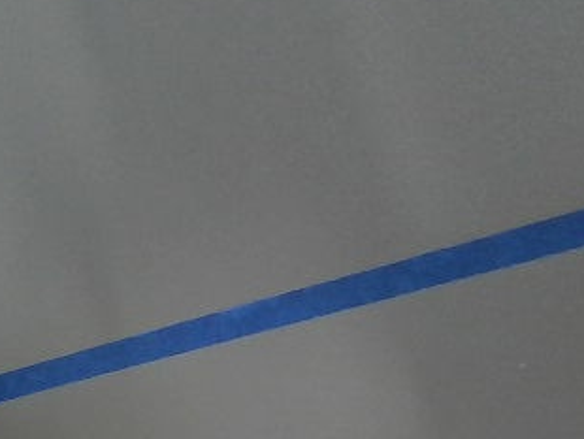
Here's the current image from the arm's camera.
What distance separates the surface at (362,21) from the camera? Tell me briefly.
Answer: In this image, the depth of the surface at (362,21) is roughly 26.5 cm.
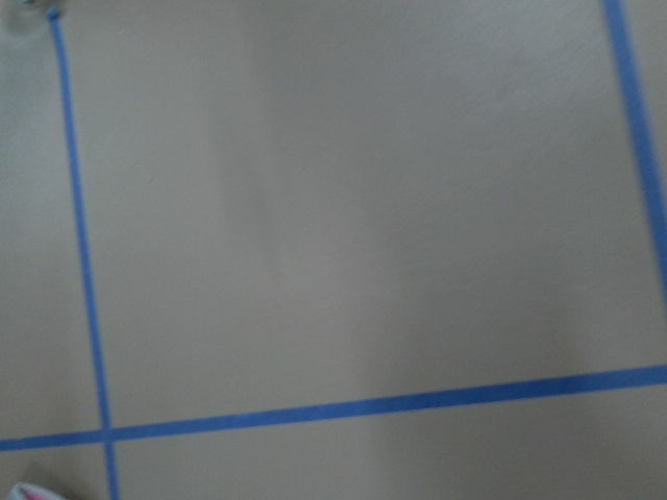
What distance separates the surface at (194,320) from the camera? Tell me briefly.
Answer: In this image, the depth of the surface at (194,320) is roughly 35.7 cm.
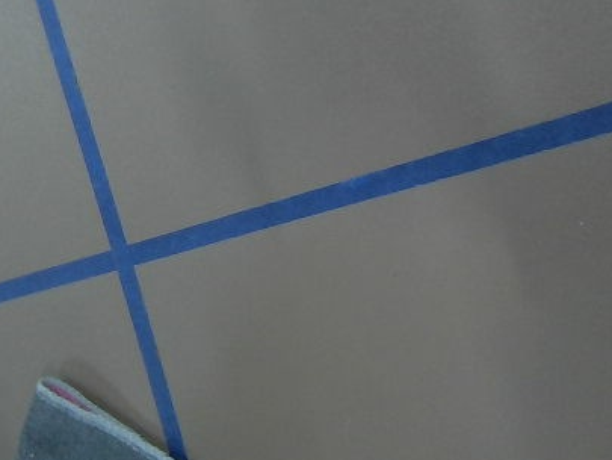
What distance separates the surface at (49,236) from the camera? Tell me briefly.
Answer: In this image, the depth of the surface at (49,236) is roughly 35.8 cm.
